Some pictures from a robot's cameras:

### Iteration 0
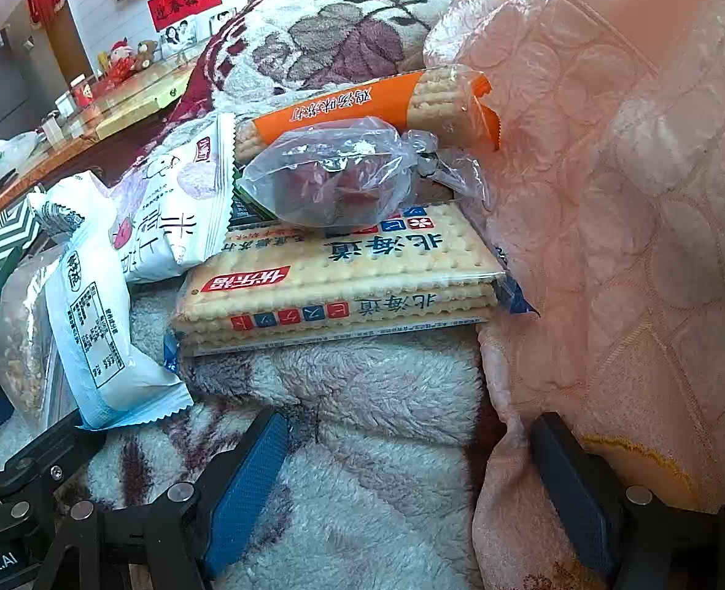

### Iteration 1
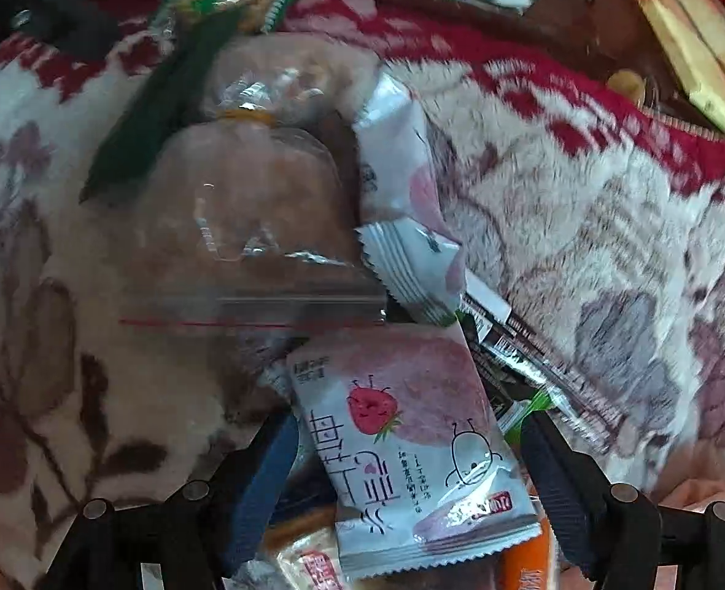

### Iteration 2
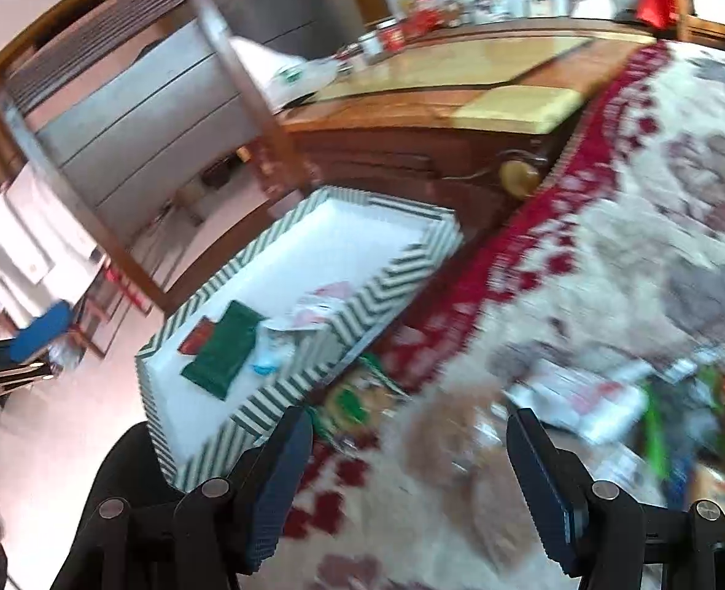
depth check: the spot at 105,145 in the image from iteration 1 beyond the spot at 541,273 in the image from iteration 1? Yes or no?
No.
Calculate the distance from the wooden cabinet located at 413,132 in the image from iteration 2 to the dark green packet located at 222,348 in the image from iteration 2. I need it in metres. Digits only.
0.569
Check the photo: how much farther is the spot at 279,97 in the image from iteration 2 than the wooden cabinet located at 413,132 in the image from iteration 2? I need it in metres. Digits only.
0.498
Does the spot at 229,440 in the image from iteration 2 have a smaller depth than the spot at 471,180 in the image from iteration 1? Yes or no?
No.
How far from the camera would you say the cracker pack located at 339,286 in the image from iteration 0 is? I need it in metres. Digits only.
0.111
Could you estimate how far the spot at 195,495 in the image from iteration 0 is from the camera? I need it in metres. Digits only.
0.071
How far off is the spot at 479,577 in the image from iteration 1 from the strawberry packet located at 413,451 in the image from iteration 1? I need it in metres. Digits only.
0.062
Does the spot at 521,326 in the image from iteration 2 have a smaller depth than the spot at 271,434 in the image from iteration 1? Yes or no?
No.
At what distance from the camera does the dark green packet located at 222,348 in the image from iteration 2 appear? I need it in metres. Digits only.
0.348
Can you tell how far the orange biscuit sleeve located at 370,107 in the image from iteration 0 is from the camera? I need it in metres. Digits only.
0.131
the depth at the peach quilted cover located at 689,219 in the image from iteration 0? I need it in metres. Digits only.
0.062
